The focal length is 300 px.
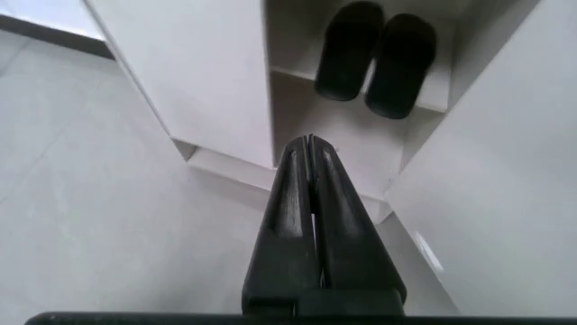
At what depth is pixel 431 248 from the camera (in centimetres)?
57.5

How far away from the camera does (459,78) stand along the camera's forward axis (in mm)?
463

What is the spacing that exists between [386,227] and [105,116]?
939 mm

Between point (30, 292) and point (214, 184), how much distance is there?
20.78 inches

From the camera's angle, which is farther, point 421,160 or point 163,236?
point 163,236

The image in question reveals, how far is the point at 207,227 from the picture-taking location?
809 mm

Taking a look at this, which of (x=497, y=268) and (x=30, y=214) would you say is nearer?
(x=497, y=268)

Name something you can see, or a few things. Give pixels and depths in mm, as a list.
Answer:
- open white door (487,181): 395 mm

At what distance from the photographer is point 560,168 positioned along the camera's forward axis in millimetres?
304

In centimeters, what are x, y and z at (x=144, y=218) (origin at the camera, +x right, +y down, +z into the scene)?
(-39.6, 16.0, 82.1)

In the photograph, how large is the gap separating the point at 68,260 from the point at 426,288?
92.9 cm

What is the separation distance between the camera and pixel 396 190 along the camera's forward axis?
61.8cm

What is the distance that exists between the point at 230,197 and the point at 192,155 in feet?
0.543

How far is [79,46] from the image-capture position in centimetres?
106.9

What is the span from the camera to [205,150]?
0.860 meters

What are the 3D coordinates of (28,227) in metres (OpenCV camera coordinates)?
(-0.719, 0.188, 0.818)

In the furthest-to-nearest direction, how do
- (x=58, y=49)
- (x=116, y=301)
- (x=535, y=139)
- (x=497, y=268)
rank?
(x=58, y=49), (x=116, y=301), (x=497, y=268), (x=535, y=139)

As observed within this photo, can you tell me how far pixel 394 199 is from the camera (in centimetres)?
63.7
